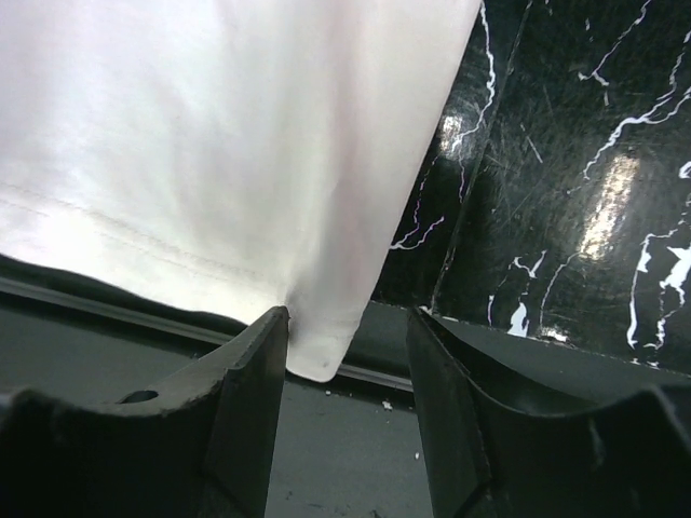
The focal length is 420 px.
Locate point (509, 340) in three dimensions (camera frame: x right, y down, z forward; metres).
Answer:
(0.061, 0.030, 0.162)

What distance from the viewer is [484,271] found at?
0.505ft

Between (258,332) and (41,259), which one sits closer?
(258,332)

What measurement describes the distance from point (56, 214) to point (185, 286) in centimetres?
5.0

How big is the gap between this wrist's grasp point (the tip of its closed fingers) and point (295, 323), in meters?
0.02

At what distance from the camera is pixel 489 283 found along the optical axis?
0.509ft

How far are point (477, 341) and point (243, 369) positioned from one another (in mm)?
103

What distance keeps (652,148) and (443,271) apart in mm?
78

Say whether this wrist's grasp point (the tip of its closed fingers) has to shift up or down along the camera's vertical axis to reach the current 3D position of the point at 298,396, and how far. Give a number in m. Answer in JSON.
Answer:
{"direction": "down", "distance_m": 0.036}

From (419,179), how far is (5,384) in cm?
20.2

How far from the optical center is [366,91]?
0.423 feet

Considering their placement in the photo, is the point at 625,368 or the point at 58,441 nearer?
the point at 58,441

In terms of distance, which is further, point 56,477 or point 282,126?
point 282,126

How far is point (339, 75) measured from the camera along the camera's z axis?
0.13 m

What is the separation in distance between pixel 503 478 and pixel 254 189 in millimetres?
113

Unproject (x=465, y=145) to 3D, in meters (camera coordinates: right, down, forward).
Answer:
(0.039, -0.040, 0.141)

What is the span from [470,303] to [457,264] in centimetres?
1.6

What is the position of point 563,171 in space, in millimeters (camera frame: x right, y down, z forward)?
(71, -31, 140)

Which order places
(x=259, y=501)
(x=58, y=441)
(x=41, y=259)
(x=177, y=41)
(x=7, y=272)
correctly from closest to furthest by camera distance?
1. (x=58, y=441)
2. (x=259, y=501)
3. (x=177, y=41)
4. (x=41, y=259)
5. (x=7, y=272)

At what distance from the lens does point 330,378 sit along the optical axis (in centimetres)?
16.3

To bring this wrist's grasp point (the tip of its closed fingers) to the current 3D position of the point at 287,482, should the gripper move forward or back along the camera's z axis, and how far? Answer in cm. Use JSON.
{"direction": "forward", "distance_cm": 4.1}

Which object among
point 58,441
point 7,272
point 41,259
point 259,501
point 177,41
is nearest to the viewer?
point 58,441

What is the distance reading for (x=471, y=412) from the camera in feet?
0.24

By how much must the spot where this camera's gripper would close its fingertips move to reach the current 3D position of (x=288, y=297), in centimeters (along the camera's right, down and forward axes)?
(-2.0, -0.7, 0.3)

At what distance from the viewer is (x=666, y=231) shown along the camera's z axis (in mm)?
143

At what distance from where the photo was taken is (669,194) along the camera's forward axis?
0.456 ft

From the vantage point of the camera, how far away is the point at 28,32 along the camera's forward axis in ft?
0.43
